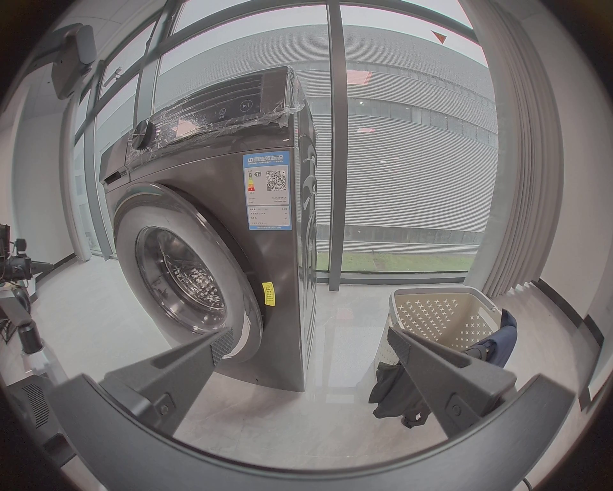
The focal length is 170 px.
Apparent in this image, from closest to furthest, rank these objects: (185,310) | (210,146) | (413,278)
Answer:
(210,146) → (185,310) → (413,278)

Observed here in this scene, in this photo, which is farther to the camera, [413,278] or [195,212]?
[413,278]

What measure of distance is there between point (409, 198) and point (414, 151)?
0.936ft

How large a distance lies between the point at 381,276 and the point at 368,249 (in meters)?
0.211

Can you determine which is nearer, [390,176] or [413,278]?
[390,176]

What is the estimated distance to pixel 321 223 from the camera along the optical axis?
3.262 feet

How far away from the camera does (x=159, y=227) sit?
251 millimetres

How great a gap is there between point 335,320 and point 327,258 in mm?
415

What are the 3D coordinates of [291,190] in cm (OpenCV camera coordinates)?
(-2.0, -7.3, 21.5)

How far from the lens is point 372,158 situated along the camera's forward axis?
0.853 m

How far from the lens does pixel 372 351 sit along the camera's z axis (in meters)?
0.614

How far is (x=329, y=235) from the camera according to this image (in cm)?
96.0

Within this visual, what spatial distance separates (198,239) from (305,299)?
230 mm

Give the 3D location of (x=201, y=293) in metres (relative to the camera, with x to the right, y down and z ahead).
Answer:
(-0.305, 0.138, 0.424)

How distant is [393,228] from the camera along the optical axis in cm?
99.7

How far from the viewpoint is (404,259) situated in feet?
3.501

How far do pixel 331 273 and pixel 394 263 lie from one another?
47.9cm

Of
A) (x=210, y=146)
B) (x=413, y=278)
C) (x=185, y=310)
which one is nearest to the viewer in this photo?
(x=210, y=146)

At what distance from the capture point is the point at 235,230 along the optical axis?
24.6 cm

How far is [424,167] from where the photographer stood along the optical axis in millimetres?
822

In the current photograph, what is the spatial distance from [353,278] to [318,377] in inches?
26.31

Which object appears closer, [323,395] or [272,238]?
[272,238]

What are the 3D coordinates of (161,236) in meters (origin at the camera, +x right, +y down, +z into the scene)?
(-0.357, -0.023, 0.327)
